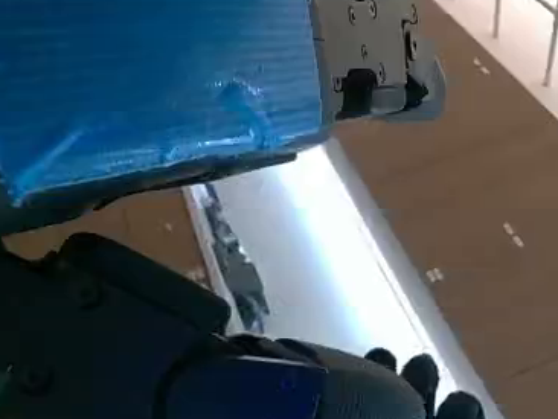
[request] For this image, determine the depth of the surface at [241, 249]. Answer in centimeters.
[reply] 265.5
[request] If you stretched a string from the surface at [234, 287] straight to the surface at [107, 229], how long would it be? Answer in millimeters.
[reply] 605
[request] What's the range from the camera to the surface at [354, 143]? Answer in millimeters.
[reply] 2703
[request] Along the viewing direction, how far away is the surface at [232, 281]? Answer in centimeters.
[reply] 248.9
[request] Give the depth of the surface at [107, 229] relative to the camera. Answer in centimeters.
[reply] 261.1
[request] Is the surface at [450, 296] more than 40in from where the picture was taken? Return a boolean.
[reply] True
